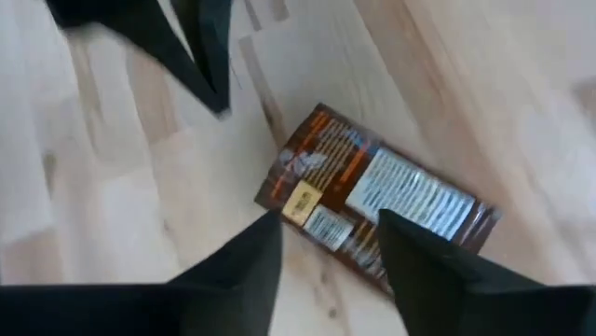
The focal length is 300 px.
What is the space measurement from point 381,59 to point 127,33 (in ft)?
0.49

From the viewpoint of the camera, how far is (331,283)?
0.18m

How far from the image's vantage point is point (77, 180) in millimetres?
226

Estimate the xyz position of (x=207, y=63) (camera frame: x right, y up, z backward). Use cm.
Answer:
(-4.3, 4.7, -13.4)

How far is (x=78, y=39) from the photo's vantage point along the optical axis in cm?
24.8

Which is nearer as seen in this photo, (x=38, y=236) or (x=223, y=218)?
(x=223, y=218)

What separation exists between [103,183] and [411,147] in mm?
219

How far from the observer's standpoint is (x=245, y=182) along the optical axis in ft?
0.67

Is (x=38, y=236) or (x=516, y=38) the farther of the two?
(x=38, y=236)

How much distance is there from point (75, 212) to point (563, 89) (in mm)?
336

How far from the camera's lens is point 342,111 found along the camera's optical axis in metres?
0.20

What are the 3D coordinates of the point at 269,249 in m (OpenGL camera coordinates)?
(-0.009, -0.021, -0.078)

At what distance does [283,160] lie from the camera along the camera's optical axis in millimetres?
200

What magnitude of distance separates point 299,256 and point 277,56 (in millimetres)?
137

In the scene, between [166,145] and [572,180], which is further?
[166,145]

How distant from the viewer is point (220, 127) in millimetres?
212

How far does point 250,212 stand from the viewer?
19.9cm
